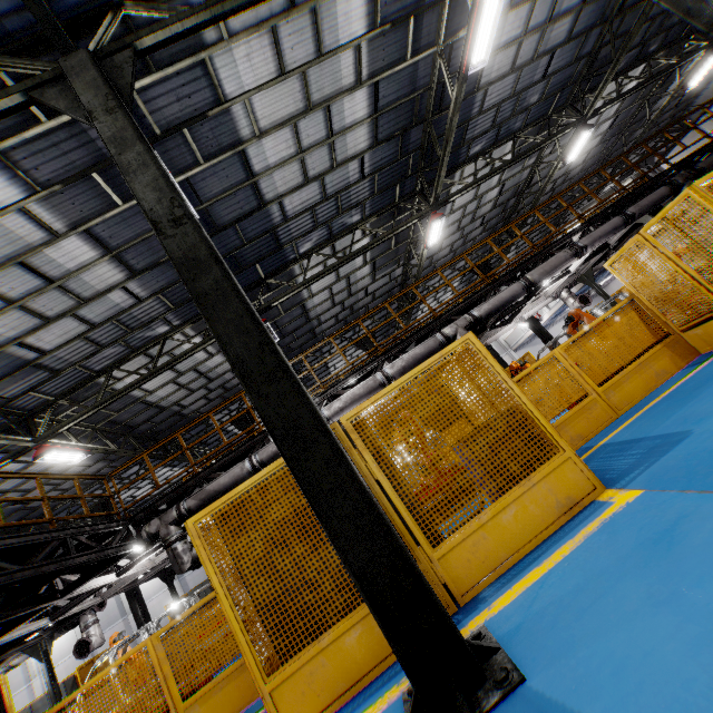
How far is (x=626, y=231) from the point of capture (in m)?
12.7

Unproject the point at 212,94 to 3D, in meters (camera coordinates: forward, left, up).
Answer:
(7.06, 2.86, 5.20)

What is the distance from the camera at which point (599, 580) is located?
2551 mm

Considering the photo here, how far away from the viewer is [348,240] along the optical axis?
13.7 metres

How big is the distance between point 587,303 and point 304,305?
467 inches

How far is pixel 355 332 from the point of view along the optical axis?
2194 centimetres

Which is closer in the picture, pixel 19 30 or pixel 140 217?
pixel 19 30

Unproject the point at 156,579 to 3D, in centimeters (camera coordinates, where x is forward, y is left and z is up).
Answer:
(2977, 1670, -1865)

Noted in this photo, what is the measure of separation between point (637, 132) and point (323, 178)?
23.3 m

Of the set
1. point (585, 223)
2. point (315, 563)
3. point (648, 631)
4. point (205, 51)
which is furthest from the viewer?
point (585, 223)

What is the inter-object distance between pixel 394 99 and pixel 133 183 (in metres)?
8.45

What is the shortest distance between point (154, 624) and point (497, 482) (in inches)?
405

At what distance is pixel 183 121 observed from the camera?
23.5 feet

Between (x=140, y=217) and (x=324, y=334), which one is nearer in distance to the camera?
(x=140, y=217)

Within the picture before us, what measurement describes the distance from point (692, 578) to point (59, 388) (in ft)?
47.6

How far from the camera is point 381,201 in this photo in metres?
12.9

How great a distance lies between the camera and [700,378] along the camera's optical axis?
16.9 feet

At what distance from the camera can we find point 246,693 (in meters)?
5.00

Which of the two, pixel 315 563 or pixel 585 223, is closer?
pixel 315 563

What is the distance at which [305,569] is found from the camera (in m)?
3.86

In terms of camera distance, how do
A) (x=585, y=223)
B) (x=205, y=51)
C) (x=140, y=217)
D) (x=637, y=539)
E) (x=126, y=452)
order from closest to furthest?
(x=637, y=539) < (x=205, y=51) < (x=140, y=217) < (x=585, y=223) < (x=126, y=452)

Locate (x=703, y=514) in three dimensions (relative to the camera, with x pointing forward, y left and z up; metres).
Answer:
(2.48, -2.42, -1.10)

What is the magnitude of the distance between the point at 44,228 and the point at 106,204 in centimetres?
127
